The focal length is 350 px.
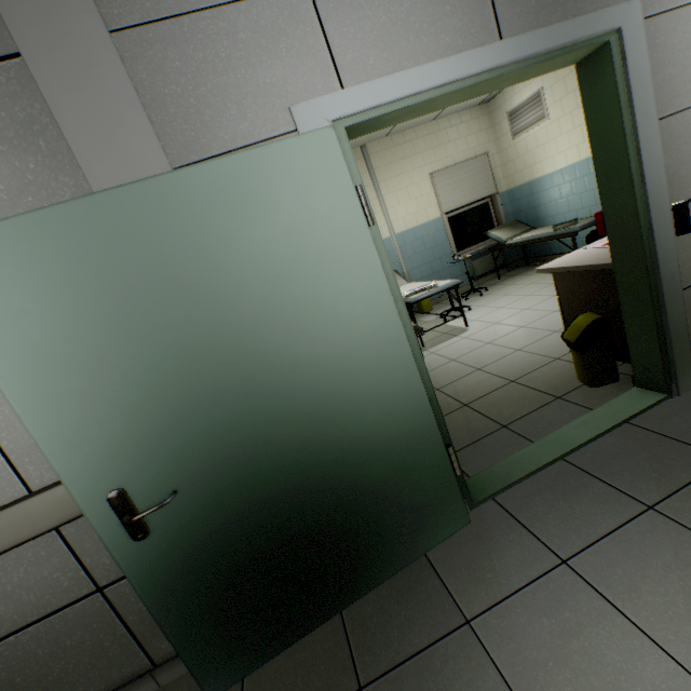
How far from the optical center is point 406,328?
5.57 ft

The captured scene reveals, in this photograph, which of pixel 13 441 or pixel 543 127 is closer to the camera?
pixel 13 441

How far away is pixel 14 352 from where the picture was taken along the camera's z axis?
3.73 feet

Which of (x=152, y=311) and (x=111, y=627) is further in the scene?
(x=111, y=627)

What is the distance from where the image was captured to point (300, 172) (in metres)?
1.37

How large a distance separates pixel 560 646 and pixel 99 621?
6.34 feet

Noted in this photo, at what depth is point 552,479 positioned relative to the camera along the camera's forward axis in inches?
76.8

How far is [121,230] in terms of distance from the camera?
3.92ft

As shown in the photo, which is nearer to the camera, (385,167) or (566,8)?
(566,8)

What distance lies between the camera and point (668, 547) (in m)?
1.42

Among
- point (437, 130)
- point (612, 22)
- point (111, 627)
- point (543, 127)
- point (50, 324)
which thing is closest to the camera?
point (50, 324)

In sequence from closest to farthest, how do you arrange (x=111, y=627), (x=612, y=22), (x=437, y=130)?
(x=111, y=627) → (x=612, y=22) → (x=437, y=130)

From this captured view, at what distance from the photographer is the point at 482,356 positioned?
386 centimetres

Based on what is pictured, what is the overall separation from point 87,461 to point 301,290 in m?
1.00

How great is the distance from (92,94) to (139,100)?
15 centimetres

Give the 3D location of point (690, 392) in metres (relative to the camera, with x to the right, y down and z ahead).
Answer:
(2.18, 0.30, 2.18)

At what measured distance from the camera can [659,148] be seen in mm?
1869

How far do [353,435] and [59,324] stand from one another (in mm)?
1182

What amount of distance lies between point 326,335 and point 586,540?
1.50 meters

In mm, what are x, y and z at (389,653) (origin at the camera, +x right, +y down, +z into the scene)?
(182, 1282, 1437)

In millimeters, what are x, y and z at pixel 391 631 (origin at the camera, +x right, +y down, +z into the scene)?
(201, 1253, 1516)

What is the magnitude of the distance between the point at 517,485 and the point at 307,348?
1512 mm

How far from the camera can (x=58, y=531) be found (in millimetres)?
1474
